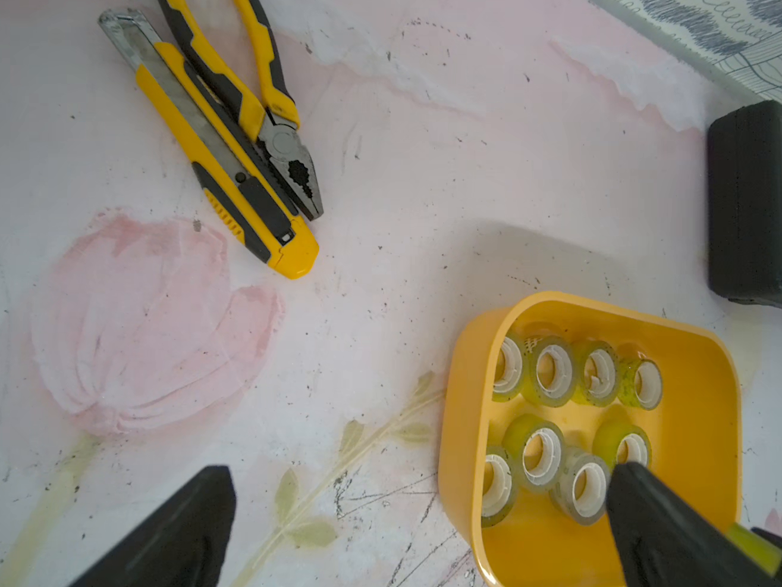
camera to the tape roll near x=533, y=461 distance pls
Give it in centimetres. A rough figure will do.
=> 30 cm
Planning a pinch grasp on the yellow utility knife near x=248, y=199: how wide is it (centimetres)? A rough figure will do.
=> 3 cm
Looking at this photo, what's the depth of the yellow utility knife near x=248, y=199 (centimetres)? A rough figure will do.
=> 22 cm
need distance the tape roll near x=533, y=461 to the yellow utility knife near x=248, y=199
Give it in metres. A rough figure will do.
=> 0.26 m
